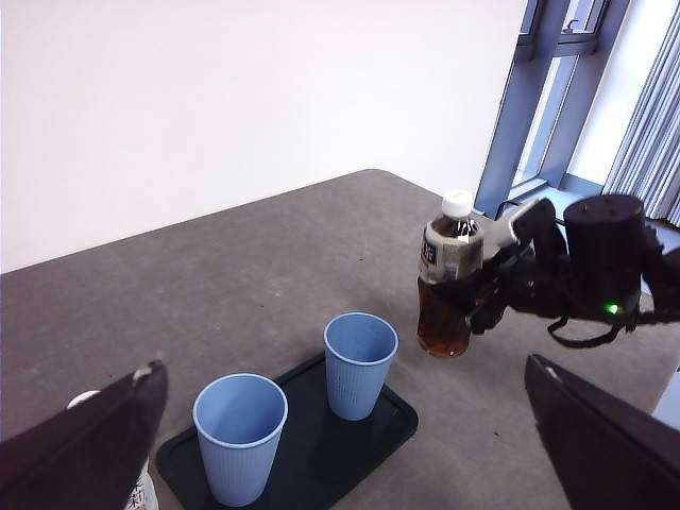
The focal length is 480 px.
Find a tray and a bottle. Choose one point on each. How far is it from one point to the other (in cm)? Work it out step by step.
Tray: at (326, 454), depth ≈ 53.6 cm
Bottle: at (452, 254), depth ≈ 53.0 cm
Gap in the image plane ≈ 26.1 cm
Depth gap = 53.6 - 53.0 = 0.6 cm
Total distance = sqrt(gap in the image plane^2 + depth gap^2) = sqrt(26.1^2 + 0.6^2) = 26.1 cm
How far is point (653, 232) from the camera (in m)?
0.42
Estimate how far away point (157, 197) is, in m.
0.86
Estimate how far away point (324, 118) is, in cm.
106.1
